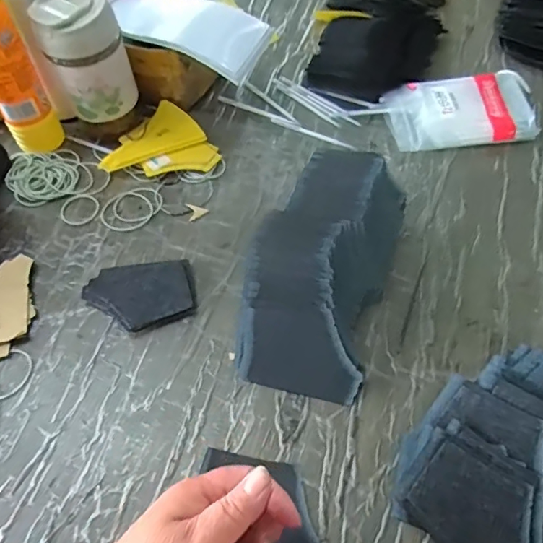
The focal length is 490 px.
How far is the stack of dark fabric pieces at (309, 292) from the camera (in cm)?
46.6
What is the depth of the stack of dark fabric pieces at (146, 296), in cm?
47.4
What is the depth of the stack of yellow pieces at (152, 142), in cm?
58.4
